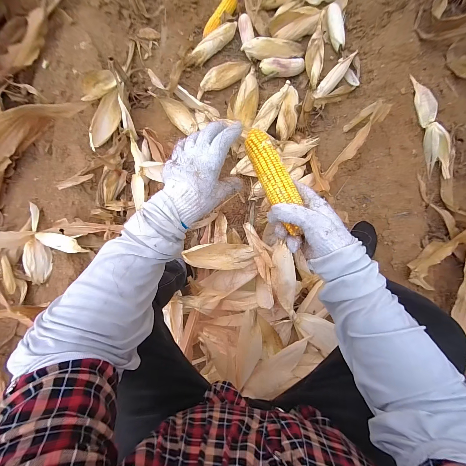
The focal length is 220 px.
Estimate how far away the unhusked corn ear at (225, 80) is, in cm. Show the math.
Endpoints: (198, 88), (250, 65)
Actual span ≈ 22.0 cm
Span in the image = √((250 - 198)² + (88 - 65)²) = 57 px
Distance = focal length · actual span / span in the image = 220 · 22.0 / 57 = 84.9 cm
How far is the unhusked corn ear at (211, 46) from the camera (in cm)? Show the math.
Endpoints: (186, 64), (237, 24)
Actual span ≈ 25.4 cm
Span in the image = √((237 - 186)² + (64 - 24)²) = 65 px
Distance = focal length · actual span / span in the image = 220 · 25.4 / 65 = 86.0 cm
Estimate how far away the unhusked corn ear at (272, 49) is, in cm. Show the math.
Endpoints: (240, 48), (304, 48)
Actual span ≈ 24.1 cm
Span in the image = 304 - 240 = 64 px
Distance = focal length · actual span / span in the image = 220 · 24.1 / 64 = 82.8 cm
